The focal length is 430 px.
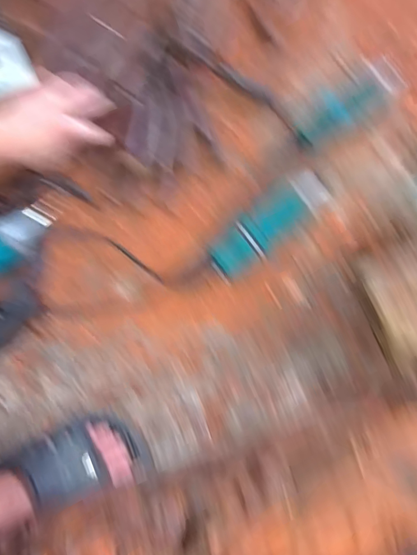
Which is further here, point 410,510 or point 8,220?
point 8,220

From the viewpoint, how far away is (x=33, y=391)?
1.860 feet

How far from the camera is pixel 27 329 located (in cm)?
58.3

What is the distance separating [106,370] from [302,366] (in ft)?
0.834

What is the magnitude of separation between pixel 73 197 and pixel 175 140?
0.161 metres

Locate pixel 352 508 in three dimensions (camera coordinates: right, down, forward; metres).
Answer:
(0.118, 0.187, 0.341)

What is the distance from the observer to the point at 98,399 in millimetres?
553

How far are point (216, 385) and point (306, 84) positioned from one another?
1.529 feet

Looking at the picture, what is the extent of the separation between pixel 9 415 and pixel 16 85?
0.448 metres

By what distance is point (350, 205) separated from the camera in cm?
58.2

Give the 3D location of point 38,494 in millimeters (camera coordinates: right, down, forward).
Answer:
(-184, 238, 486)

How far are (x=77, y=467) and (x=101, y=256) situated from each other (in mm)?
264

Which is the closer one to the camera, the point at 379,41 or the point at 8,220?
the point at 8,220

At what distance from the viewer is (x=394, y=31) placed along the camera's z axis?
0.655 metres

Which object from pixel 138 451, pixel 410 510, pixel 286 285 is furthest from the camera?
pixel 286 285

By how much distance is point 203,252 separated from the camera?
0.587 metres

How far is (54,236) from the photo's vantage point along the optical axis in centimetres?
59.5

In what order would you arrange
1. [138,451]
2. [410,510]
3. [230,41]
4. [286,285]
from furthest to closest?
1. [230,41]
2. [286,285]
3. [138,451]
4. [410,510]

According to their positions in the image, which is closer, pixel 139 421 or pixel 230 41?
pixel 139 421

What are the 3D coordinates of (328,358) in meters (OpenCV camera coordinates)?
(0.155, 0.104, 0.541)

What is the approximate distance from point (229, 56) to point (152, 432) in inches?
21.17

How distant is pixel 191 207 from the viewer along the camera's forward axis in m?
0.606

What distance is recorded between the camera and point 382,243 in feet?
1.788
